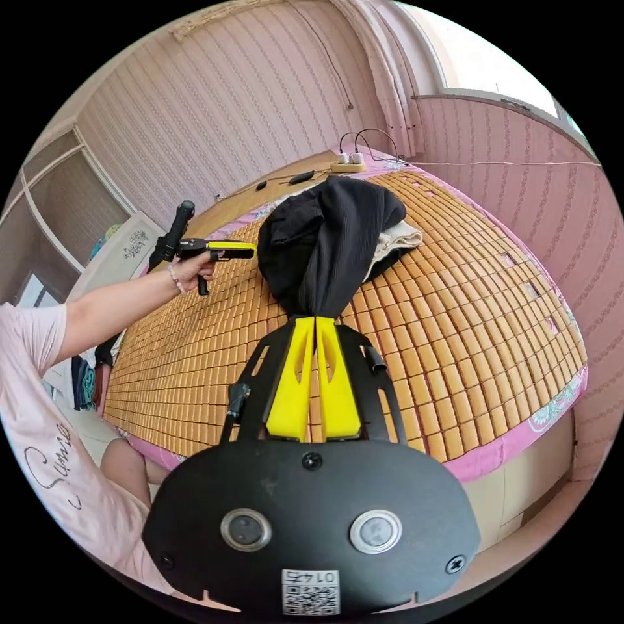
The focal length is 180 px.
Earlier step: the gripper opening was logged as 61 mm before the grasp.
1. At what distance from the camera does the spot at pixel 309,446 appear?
0.048 m
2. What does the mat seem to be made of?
It seems to be made of bamboo or wooden tiles.
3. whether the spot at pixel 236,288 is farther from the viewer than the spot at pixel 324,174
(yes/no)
no
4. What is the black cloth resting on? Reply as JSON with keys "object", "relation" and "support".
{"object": "black cloth", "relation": "on", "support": "tiled mat"}
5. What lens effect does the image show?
Round fisheye distortion
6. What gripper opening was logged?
The logged gripper opening was 61 mm.
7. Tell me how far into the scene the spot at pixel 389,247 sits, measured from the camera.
0.254 m
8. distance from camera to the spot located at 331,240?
0.262 m
